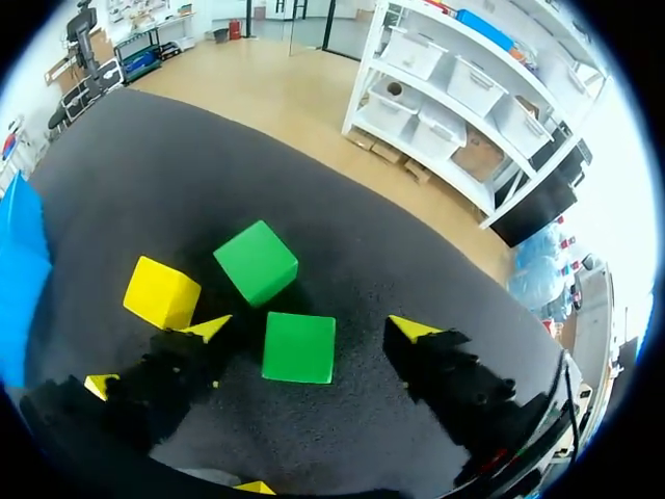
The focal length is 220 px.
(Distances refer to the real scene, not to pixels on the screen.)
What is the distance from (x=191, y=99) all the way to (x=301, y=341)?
6.635 ft

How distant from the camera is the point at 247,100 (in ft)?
4.348

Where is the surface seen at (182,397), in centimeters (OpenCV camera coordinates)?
(-4.5, 5.1, 4.8)

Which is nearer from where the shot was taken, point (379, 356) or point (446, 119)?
point (379, 356)

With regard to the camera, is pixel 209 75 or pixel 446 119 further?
pixel 209 75

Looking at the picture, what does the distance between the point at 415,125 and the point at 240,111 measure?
1.133m

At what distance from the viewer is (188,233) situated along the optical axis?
12.4 cm

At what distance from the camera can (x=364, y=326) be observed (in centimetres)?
11.4

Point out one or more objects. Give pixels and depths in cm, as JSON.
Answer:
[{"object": "green cube", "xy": [299, 348], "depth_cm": 8.1}, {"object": "yellow cube", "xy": [162, 293], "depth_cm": 8.2}]

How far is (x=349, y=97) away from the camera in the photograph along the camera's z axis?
1497 mm

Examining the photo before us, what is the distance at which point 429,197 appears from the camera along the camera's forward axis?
1144 mm

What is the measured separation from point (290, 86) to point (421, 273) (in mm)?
1895

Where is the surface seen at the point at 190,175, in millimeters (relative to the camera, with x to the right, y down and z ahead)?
(-99, -52, 143)

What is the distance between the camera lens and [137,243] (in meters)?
0.114

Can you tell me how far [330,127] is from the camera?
4.190 ft

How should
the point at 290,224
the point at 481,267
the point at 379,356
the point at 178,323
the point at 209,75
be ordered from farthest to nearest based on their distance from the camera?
the point at 209,75, the point at 481,267, the point at 290,224, the point at 379,356, the point at 178,323

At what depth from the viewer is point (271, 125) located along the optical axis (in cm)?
122.0

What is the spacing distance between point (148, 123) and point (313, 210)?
0.232m
